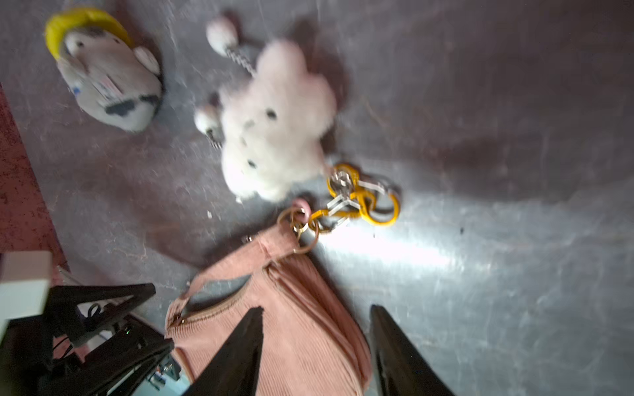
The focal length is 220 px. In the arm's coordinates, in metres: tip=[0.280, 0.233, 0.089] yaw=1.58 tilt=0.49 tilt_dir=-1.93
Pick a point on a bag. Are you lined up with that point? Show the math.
Bag: pixel (315, 352)
Spot straight below the gripper: (363, 237)
Error right in the image ≈ -0.026 m
Error up in the image ≈ -0.092 m
Image right, in the arm's axes = (cos(yaw), sin(yaw)) = (cos(1.58), sin(1.58)) = (-0.009, 1.000)
Image up, in the arm's axes = (-sin(yaw), cos(yaw)) = (-1.000, -0.009)
Move = error right × image right + error up × image up = -0.026 × (-0.009, 1.000) + (-0.092) × (-1.000, -0.009) = (0.092, -0.025) m
Target = tip + move = (0.280, 0.233) + (0.092, -0.025) = (0.372, 0.208) m
Distance to move = √(0.092² + (-0.025)²) = 0.095 m
Lined up (within 0.02 m)? 0.095 ≥ 0.02, so no
